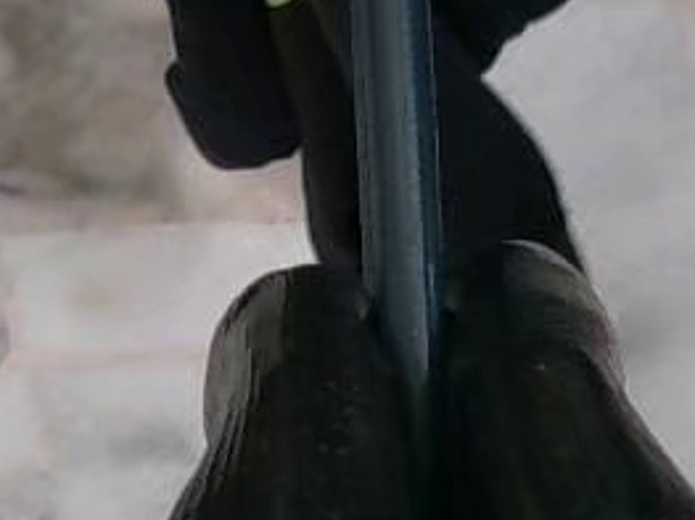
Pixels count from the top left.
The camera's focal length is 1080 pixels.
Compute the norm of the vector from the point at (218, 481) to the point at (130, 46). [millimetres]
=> 936 millimetres
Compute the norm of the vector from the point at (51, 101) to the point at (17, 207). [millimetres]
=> 102 millimetres
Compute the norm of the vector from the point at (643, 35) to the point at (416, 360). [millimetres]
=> 911 millimetres
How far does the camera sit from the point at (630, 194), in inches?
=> 34.9 inches
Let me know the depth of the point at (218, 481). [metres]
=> 0.066 metres
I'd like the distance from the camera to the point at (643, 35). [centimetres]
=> 93.0 centimetres
